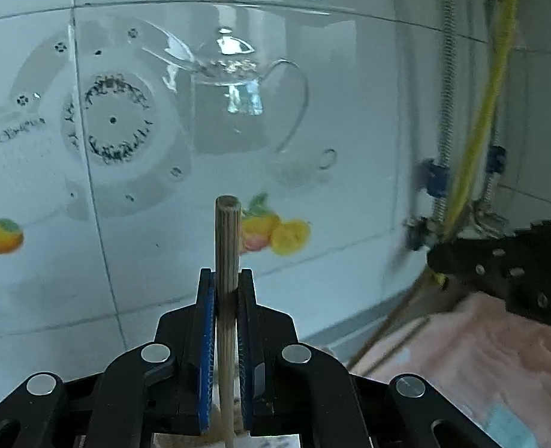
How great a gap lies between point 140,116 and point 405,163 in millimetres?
311

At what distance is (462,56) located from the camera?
437mm

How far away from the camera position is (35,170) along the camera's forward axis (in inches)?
8.72

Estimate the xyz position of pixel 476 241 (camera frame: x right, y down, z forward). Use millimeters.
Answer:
(116, 12, 189)

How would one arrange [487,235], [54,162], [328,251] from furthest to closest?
[487,235] → [328,251] → [54,162]

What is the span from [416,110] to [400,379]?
16.00 inches

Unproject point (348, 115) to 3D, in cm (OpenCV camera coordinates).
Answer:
(7.5, -10.6, 35.5)

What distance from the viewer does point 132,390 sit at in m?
0.06

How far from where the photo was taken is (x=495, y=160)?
18.59 inches

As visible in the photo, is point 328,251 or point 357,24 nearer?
point 357,24

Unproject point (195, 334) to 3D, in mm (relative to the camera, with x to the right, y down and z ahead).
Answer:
(-19, 27, 85)

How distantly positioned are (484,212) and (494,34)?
28.7 centimetres

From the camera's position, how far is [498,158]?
18.42 inches

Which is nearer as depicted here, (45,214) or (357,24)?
(45,214)

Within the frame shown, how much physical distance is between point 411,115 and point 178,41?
0.28 metres

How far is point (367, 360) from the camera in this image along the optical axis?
460 mm

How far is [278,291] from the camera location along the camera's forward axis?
15.07 inches

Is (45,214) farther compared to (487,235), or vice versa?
(487,235)

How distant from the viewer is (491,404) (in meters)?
0.42

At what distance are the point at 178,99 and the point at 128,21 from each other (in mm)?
73

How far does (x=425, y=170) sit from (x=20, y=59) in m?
0.46

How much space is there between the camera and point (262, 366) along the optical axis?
7.6 cm

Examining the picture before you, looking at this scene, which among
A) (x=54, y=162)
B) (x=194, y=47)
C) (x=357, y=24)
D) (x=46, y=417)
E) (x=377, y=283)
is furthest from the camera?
(x=377, y=283)
